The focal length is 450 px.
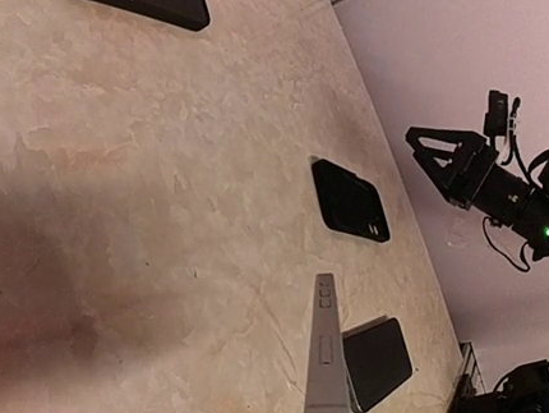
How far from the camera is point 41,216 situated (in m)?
0.196

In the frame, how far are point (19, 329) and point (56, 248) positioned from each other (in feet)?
0.144

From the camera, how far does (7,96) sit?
0.196 meters

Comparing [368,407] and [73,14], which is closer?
[73,14]

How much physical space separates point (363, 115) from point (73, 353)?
58.2 centimetres

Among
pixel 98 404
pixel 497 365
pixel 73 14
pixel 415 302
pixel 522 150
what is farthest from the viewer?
pixel 497 365

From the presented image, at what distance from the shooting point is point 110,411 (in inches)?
7.40

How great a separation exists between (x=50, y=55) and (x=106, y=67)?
42 millimetres

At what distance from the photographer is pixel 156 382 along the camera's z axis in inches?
8.53

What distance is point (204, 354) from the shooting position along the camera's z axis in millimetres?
252

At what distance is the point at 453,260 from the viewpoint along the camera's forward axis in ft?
2.551

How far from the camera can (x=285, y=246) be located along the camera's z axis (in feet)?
1.202

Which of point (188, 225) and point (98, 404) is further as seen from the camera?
point (188, 225)

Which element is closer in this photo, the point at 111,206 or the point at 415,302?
the point at 111,206

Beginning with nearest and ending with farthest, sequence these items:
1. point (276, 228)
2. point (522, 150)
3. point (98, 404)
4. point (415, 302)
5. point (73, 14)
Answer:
point (98, 404) < point (73, 14) < point (276, 228) < point (415, 302) < point (522, 150)

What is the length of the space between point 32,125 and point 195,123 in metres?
0.135

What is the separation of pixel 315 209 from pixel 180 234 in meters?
0.191

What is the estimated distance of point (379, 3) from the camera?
2.661 feet

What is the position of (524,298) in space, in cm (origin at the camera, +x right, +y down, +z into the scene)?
(44.6, 16.6, 71.3)

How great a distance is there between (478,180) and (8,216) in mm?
431

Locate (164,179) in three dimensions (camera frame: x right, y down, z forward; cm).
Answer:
(-6.9, -1.7, 27.7)

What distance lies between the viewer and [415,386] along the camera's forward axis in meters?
0.493

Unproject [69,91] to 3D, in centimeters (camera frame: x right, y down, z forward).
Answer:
(-11.6, -6.4, 23.2)
